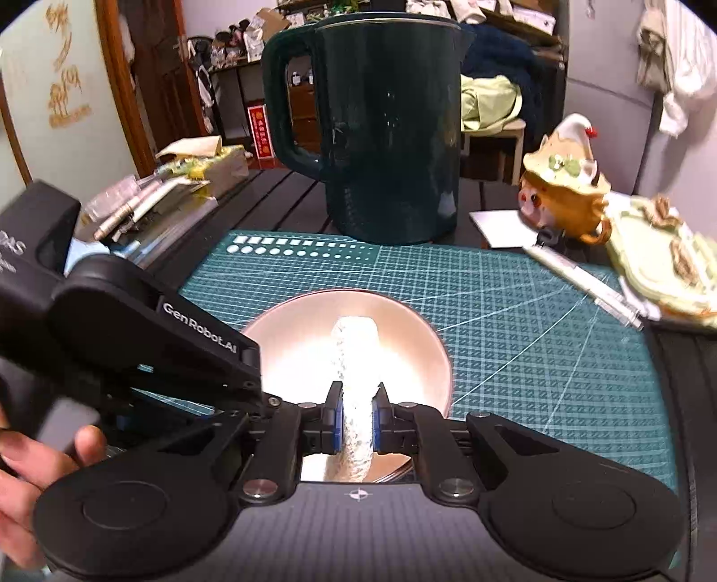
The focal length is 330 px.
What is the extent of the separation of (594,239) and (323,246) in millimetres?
300

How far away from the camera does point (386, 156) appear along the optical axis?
0.283m

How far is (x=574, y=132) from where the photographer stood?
263mm

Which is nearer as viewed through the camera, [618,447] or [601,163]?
[618,447]

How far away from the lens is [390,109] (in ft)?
0.823

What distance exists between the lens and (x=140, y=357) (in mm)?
104

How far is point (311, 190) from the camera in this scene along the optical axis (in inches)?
17.93

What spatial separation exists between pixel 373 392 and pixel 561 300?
23.5 cm

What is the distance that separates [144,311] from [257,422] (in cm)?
5.3

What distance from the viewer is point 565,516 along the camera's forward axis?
0.041 m

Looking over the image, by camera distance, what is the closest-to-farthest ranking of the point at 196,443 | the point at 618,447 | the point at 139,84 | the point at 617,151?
the point at 196,443, the point at 618,447, the point at 617,151, the point at 139,84

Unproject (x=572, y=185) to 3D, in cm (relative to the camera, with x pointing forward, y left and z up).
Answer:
(27.8, -22.0, 13.3)

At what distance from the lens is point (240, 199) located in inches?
17.98

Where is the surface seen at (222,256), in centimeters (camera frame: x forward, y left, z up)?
(35.0, 15.5, 6.4)

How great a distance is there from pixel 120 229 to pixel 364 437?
0.393m

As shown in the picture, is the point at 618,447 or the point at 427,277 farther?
the point at 427,277

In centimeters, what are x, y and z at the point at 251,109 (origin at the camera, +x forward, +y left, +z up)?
(180.8, 71.8, 134.2)

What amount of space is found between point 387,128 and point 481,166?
1.119m

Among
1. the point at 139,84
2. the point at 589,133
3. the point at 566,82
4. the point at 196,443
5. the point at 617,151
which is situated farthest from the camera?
the point at 139,84

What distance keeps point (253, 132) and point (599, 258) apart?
2225 mm

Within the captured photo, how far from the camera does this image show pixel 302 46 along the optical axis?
0.245 meters

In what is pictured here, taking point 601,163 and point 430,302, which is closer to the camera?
point 430,302

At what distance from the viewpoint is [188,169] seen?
1.394 feet
